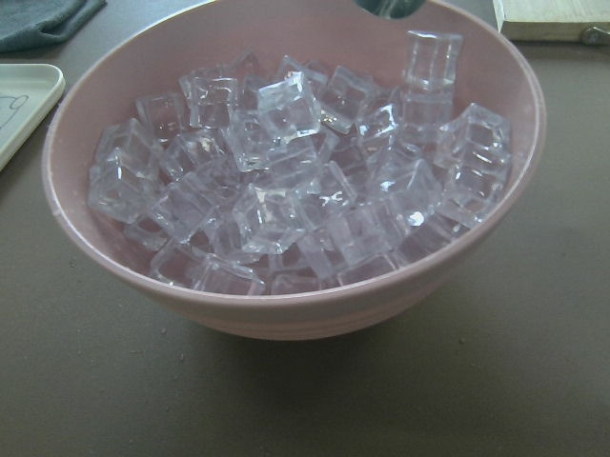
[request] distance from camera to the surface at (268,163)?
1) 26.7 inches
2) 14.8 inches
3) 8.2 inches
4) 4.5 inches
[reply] 3) 8.2 inches
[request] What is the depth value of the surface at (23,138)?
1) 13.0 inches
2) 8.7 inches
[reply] 1) 13.0 inches
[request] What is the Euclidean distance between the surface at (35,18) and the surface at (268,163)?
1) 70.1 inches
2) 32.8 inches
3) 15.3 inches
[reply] 3) 15.3 inches
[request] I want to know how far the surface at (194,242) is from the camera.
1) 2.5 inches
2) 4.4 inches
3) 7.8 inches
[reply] 3) 7.8 inches
